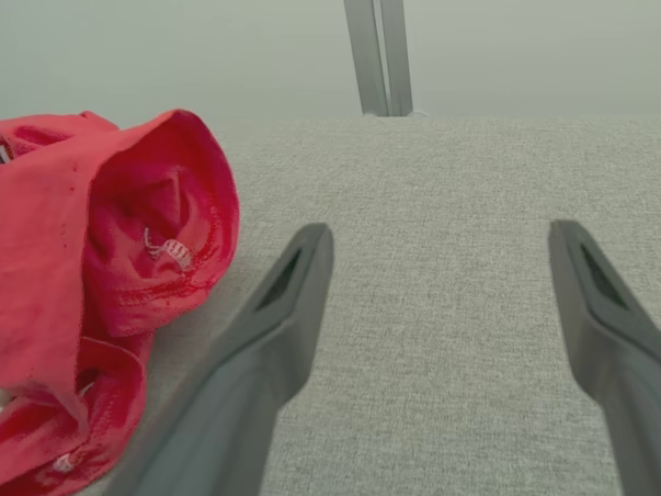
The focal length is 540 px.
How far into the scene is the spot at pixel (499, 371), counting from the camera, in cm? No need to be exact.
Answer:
Looks like 22 cm.
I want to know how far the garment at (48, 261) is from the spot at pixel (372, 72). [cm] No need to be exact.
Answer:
Looks like 62 cm.
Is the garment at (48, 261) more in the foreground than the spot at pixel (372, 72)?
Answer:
yep
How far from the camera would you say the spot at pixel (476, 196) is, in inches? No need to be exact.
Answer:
Depth: 13 in.
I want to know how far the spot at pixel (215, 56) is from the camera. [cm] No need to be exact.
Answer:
The spot at pixel (215, 56) sits about 79 cm away.
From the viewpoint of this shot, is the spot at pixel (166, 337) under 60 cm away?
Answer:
yep
